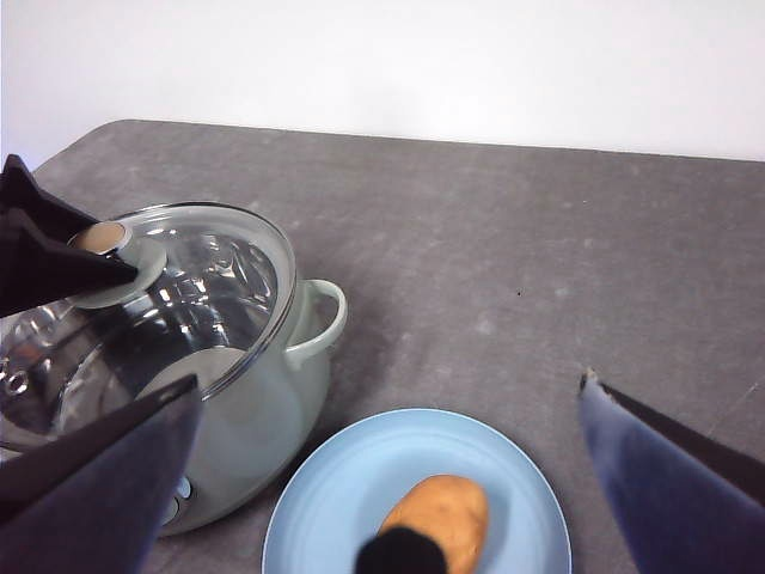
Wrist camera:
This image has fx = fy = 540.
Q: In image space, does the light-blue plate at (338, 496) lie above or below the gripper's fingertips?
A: In the picture, the light-blue plate at (338, 496) is below the gripper's fingertips.
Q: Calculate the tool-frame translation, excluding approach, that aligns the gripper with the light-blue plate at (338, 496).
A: To line the gripper up with the light-blue plate at (338, 496) in its own frame, it should move 3.9 centimeters left and 22.0 centimeters down.
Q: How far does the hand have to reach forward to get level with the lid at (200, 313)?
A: Approximately 32.3 centimeters.
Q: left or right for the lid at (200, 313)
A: Left, no doubt.
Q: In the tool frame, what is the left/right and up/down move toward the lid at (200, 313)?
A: The sideways and vertical offset from the gripper's axis to the lid at (200, 313) is 16.9 centimeters left and 12.5 centimeters down.
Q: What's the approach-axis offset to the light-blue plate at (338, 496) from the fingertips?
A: 20.3 centimeters along the approach axis.
